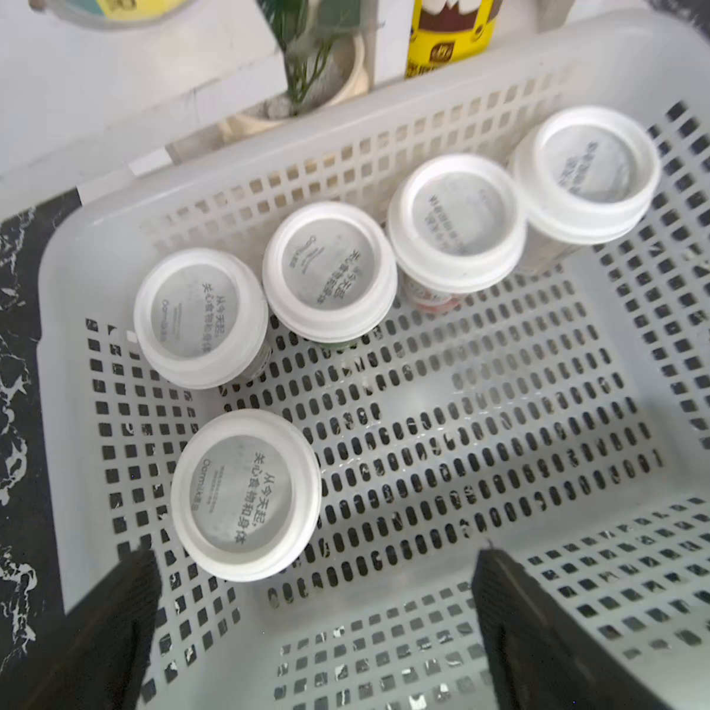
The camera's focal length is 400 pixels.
### Is the left half of the image free of the yogurt cup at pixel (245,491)?
No

### If a waterline drawn on the image rose steadily from its bottom edge, which of the yogurt cup or the potted plant would it reach first?
The yogurt cup

### When a scanner sweeps this picture from top to bottom, does it reach the potted plant later than the yogurt cup?
No

